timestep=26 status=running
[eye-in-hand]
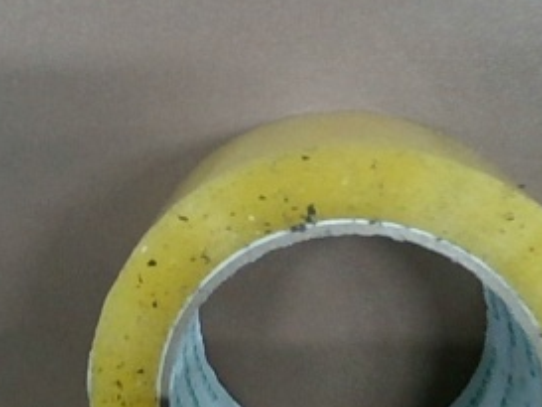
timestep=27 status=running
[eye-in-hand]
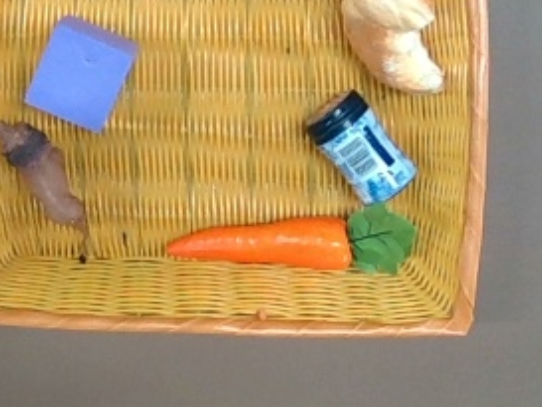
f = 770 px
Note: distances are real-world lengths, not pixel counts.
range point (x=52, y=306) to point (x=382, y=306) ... 246 mm
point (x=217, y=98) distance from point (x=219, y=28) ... 53 mm
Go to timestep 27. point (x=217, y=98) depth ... 593 mm
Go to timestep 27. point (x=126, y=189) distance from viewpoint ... 607 mm
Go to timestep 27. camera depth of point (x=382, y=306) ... 586 mm
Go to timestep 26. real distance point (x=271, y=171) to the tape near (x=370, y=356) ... 78 mm
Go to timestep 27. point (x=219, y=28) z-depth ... 580 mm
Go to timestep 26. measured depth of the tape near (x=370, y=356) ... 207 mm
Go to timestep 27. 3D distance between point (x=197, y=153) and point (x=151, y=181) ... 43 mm
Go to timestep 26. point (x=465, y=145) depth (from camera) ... 191 mm
